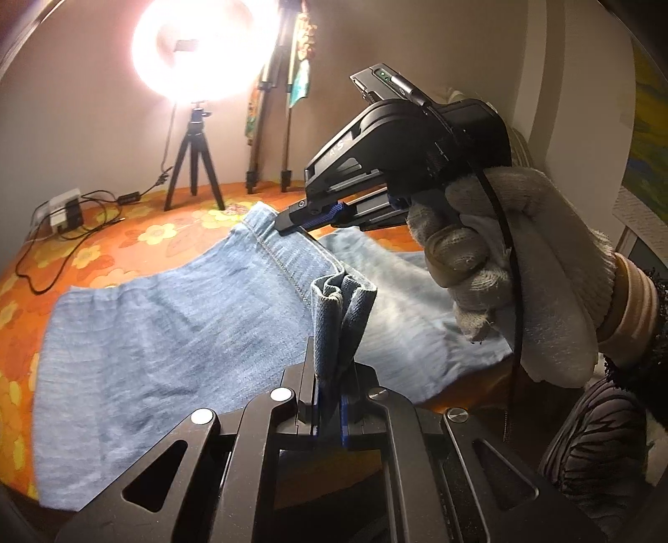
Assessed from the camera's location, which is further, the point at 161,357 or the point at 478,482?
the point at 161,357

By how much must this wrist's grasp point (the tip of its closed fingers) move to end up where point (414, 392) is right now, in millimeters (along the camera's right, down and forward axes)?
(69, 60, 71)

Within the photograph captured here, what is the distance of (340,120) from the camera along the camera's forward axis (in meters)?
0.61

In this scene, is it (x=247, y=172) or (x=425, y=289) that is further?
(x=247, y=172)

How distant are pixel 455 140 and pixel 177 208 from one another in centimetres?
51.2

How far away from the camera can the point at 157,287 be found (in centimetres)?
24.3

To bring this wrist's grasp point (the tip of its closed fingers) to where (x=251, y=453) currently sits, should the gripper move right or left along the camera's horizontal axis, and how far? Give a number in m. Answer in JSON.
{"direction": "left", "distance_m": 0.021}

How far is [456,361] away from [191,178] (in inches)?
22.49

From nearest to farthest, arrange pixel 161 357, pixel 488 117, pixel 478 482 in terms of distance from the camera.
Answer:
pixel 478 482, pixel 488 117, pixel 161 357

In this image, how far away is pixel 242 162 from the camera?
0.58 m

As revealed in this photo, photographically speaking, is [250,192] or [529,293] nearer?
[529,293]

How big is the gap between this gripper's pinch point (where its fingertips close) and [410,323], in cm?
14.8

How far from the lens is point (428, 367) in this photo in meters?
0.22

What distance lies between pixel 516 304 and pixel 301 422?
0.374 ft

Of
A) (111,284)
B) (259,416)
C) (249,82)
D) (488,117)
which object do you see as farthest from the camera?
(249,82)

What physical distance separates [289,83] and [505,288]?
1.818 feet

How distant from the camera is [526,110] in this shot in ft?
2.35

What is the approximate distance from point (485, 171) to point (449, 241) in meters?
0.04

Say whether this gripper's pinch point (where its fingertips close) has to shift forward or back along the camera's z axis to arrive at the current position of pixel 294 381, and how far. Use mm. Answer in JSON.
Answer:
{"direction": "back", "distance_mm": 42}

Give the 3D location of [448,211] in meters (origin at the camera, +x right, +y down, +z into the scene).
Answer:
(0.065, -0.039, 0.135)

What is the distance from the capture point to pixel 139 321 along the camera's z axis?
0.688 feet

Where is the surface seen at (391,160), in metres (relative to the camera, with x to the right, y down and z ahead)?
(0.030, -0.064, 0.126)

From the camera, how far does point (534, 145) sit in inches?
31.42

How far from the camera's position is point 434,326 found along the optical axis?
0.26 metres

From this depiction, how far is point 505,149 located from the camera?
110 millimetres

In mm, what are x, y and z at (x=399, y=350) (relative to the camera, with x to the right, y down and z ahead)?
(60, 65, 231)

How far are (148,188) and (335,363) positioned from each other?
2.189 feet
